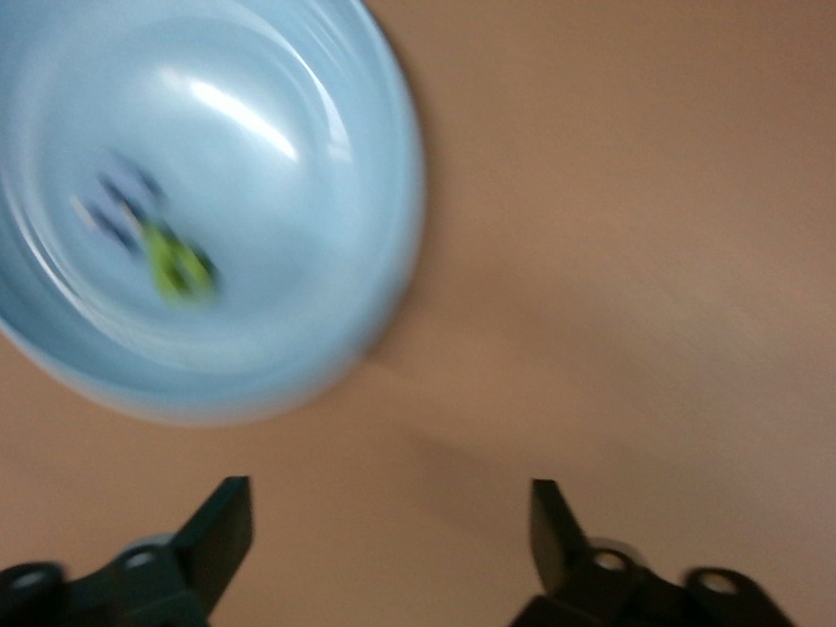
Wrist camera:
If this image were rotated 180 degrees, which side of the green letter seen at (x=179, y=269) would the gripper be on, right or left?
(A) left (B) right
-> A
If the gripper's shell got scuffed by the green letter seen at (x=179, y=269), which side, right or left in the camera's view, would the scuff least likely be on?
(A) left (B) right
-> B
